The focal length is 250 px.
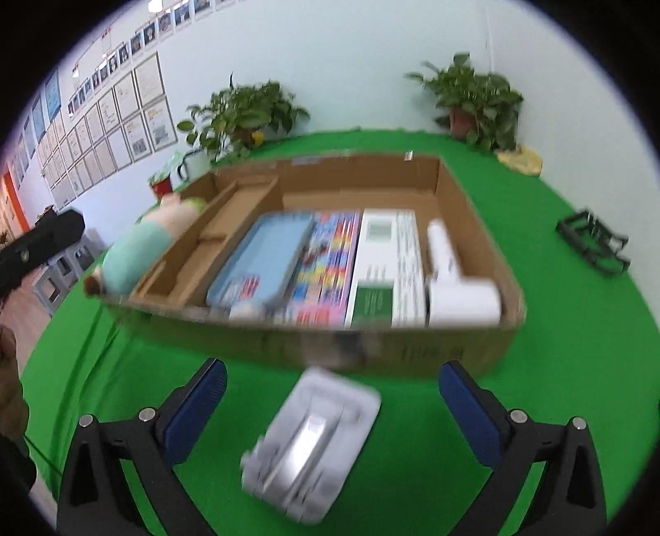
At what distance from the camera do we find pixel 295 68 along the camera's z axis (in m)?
0.790

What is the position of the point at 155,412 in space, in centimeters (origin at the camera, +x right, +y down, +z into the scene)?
(-5.9, 4.3, 6.2)

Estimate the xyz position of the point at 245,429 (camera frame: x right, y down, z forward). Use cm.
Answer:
(-7.0, 11.7, 17.2)

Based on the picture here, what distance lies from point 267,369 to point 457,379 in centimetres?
16.9

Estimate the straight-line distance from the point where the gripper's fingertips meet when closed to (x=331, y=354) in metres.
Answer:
0.050

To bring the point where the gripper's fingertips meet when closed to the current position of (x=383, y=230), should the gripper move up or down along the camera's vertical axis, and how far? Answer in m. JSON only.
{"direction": "up", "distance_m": 0.097}

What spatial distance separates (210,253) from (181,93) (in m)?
1.310

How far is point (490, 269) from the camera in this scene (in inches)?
7.27

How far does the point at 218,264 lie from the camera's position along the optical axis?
0.773 ft

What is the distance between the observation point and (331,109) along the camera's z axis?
92.3cm

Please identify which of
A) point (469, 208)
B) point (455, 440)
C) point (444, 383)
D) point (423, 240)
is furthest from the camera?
point (423, 240)

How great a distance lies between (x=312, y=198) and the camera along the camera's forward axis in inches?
17.21

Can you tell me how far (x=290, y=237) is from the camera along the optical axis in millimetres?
275

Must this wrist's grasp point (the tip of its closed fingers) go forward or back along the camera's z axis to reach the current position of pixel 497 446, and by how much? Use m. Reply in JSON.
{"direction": "back", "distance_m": 0.076}

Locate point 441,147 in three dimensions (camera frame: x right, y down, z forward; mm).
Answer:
(372, -466, 711)

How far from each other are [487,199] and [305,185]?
14.16 inches

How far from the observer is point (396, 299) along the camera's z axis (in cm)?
20.4

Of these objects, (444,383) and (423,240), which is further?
(423,240)

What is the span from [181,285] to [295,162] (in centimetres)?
30.1

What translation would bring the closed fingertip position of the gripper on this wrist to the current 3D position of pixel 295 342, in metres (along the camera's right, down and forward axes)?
(-0.027, 0.003, 0.043)

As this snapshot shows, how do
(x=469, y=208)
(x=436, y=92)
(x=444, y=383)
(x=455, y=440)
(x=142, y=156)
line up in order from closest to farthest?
(x=444, y=383) → (x=455, y=440) → (x=469, y=208) → (x=436, y=92) → (x=142, y=156)

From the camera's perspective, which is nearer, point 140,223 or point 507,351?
point 507,351

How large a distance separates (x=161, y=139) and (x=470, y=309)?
1.690 m

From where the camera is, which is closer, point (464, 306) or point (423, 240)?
point (464, 306)

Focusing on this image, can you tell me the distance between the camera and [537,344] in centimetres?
18.9

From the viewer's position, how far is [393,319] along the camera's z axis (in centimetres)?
19.0

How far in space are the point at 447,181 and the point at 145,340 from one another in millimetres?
464
